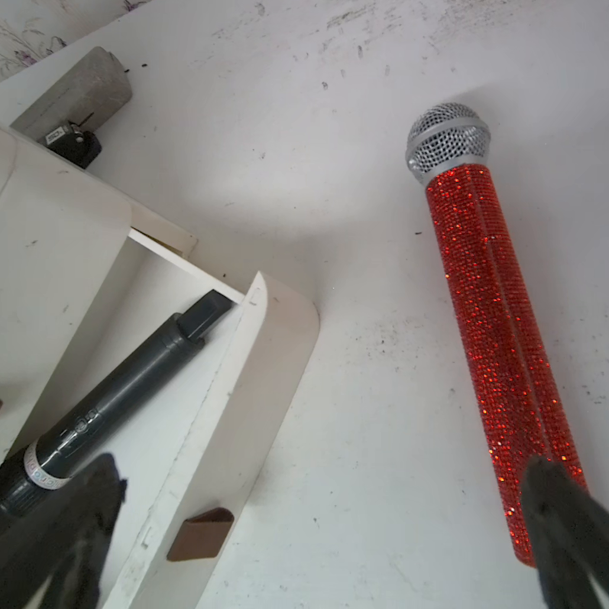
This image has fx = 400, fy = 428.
To be level with the red glitter microphone at pixel (446, 154), the gripper must still advance 17.2 cm.
The end effector points straight at the red glitter microphone at pixel (446, 154) after shifting 7.6 cm right and 3.1 cm up.
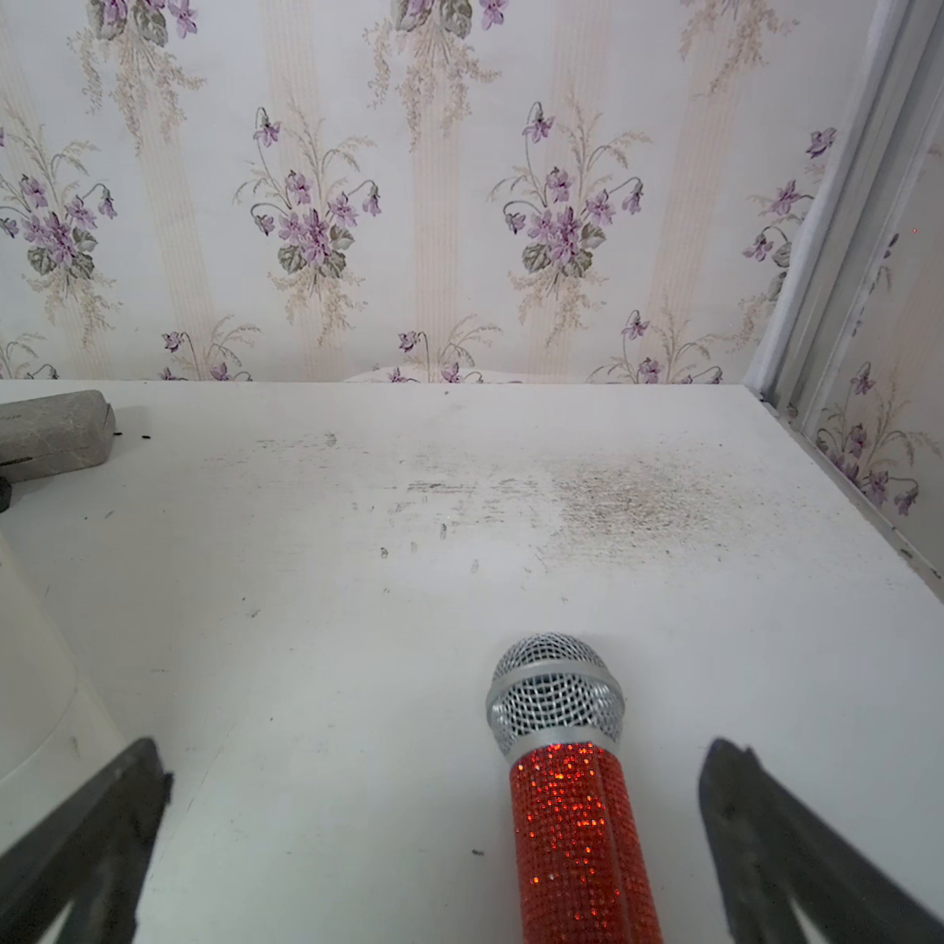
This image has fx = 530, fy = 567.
To be level with the grey block at pixel (53, 434), the gripper must still advance 28.1 cm.
